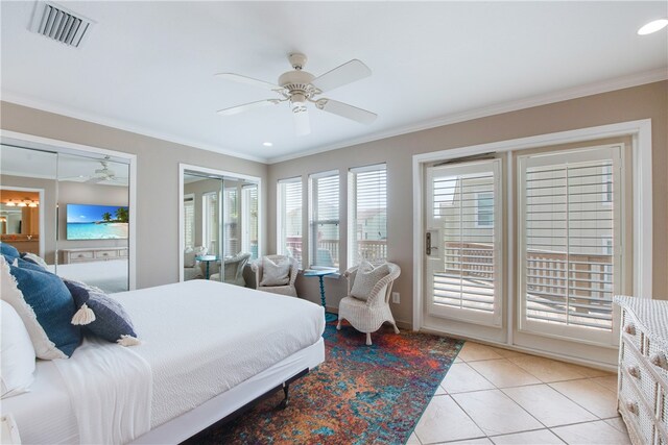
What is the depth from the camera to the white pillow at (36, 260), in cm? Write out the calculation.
Edge pixels: (20, 256), (46, 264)
Real size across the view ≈ 19.1 cm
Apparent size = √((46 - 20)² + (264 - 256)²) = 27 px
Focal length ≈ 290 px
Distance from the camera = focal length · real size / apparent size = 290 · 19.1 / 27 = 205.1 cm
